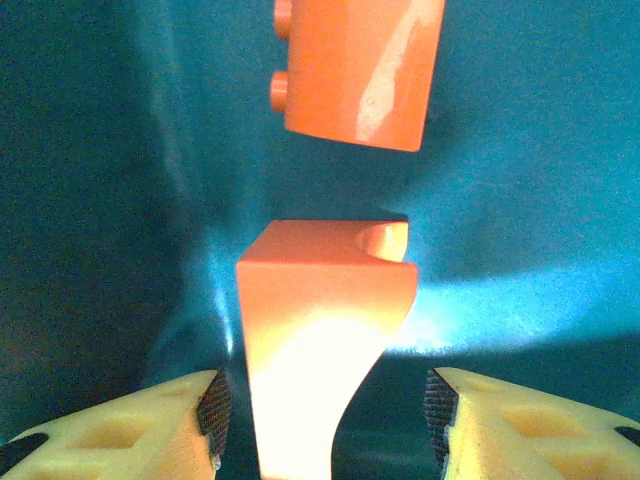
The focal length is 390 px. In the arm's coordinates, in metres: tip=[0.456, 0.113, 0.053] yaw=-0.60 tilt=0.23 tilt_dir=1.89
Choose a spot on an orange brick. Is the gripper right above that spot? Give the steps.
Orange brick: pixel (320, 330)
Where the gripper would land: (327, 388)
Gap right in the picture ≈ -0.001 m
Gap up in the picture ≈ 0.017 m
Picture right, in the arm's axes = (cos(yaw), sin(yaw)) = (cos(-0.60), sin(-0.60)) = (0.825, -0.565)
Picture up, in the arm's axes = (-sin(yaw), cos(yaw)) = (0.565, 0.825)
Move = gap right · picture right + gap up · picture up = -0.001 · (0.825, -0.565) + 0.017 · (0.565, 0.825) = (0.009, 0.015) m
Goal = tip + move = (0.456, 0.113) + (0.009, 0.015) = (0.465, 0.128) m
Distance to move = √(0.009² + 0.015²) = 0.017 m
Lined up (within 0.02 m)? 0.017 < 0.02, so yes
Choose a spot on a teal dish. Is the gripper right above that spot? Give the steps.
Teal dish: pixel (100, 150)
Where the gripper would land: (327, 388)
Gap right in the picture ≈ -0.047 m
Gap up in the picture ≈ 0.056 m
Picture right, in the arm's axes = (cos(yaw), sin(yaw)) = (cos(-0.60), sin(-0.60)) = (0.825, -0.565)
Picture up, in the arm's axes = (-sin(yaw), cos(yaw)) = (0.565, 0.825)
Move = gap right · picture right + gap up · picture up = -0.047 · (0.825, -0.565) + 0.056 · (0.565, 0.825) = (-0.007, 0.073) m
Goal = tip + move = (0.456, 0.113) + (-0.007, 0.073) = (0.449, 0.186) m
Distance to move = √((-0.007)² + 0.073²) = 0.073 m
Lined up (within 0.02 m)? 0.073 ≥ 0.02, so no
